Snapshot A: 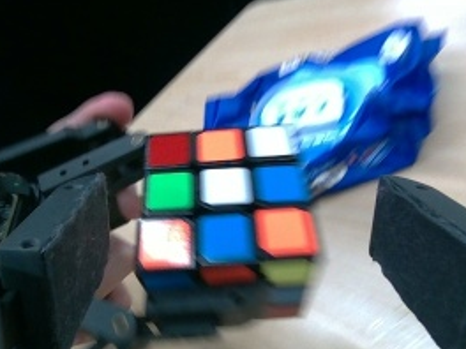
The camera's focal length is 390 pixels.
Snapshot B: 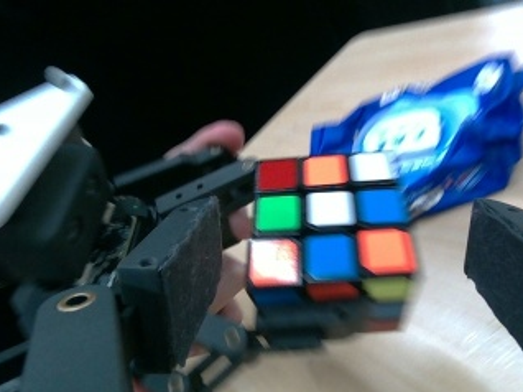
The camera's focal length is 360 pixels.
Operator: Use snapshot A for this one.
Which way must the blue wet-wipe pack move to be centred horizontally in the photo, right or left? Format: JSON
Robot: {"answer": "left"}
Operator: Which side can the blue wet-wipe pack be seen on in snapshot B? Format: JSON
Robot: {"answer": "right"}
